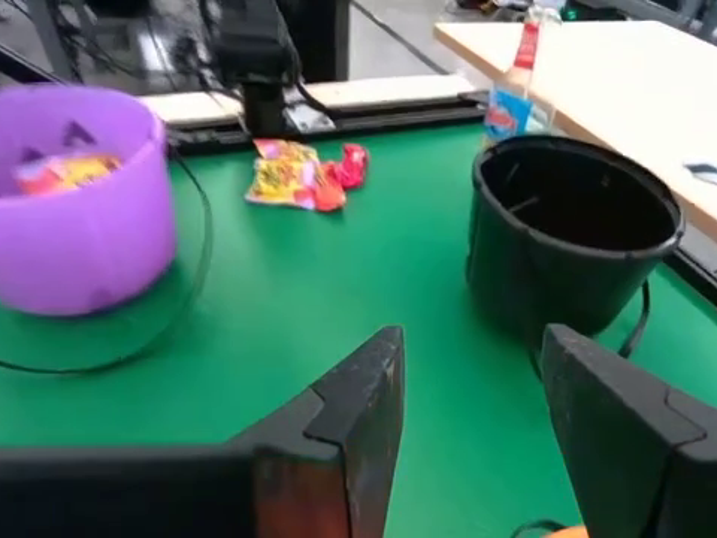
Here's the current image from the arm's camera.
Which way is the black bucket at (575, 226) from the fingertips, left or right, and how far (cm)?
14.0 cm right.
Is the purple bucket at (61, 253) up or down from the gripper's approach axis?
Down.
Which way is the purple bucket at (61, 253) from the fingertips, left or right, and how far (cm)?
27.0 cm left.
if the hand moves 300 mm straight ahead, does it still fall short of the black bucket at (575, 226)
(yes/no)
Yes.
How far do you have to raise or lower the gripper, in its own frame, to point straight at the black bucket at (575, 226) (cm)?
8.2 cm down.
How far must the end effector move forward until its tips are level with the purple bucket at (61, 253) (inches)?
8.8 in.
